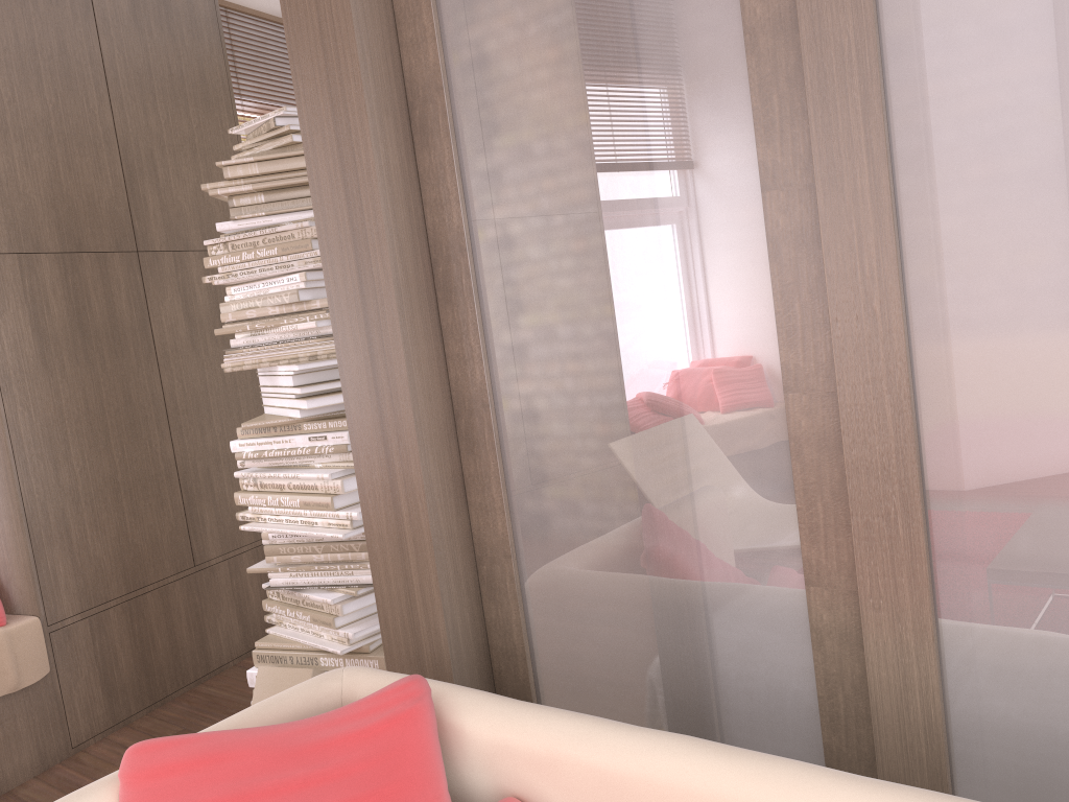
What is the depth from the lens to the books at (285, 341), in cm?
307.2
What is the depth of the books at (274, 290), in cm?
304.9
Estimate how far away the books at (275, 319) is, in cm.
305.3
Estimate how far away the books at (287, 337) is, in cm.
307.5
